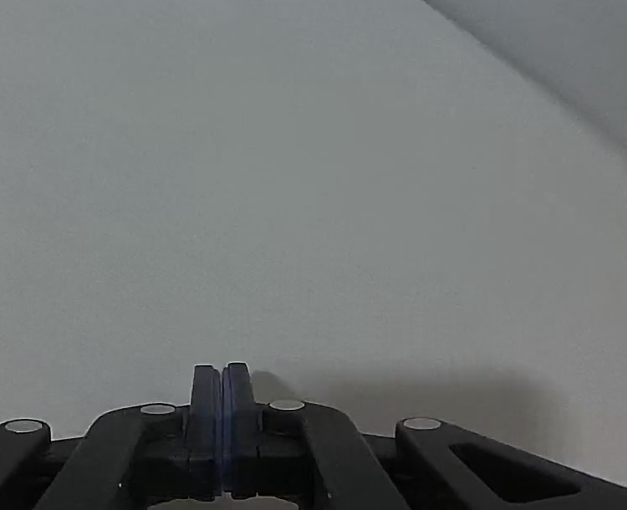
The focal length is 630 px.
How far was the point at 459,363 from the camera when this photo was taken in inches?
9.00

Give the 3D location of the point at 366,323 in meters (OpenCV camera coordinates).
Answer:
(0.019, 0.024, 0.218)

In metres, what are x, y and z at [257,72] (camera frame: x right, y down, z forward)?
(-0.024, -0.081, 0.267)

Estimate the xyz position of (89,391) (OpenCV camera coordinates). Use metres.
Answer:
(-0.061, 0.038, 0.161)

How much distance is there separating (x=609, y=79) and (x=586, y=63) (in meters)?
0.020

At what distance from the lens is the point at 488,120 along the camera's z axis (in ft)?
1.084

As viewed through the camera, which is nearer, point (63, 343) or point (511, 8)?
point (63, 343)

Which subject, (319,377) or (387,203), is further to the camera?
(387,203)

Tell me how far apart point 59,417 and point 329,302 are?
0.101m

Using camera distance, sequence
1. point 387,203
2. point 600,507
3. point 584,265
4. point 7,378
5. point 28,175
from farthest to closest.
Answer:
point 584,265 → point 387,203 → point 28,175 → point 7,378 → point 600,507

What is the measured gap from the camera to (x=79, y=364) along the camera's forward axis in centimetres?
16.4

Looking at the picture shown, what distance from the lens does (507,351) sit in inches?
9.62

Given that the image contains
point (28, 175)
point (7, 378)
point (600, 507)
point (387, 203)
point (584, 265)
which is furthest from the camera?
point (584, 265)

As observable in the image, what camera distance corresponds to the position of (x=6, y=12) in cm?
22.2

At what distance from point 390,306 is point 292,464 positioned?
0.129 m

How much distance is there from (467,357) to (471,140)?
12.8cm

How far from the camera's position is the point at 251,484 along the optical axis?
10.4 cm

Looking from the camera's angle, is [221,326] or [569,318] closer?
[221,326]

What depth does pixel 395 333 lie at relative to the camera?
0.222 metres

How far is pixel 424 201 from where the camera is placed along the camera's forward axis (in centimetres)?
26.8

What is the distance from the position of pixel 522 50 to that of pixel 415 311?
0.807 feet

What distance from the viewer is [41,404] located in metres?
0.152

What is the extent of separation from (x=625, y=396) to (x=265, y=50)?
238 millimetres
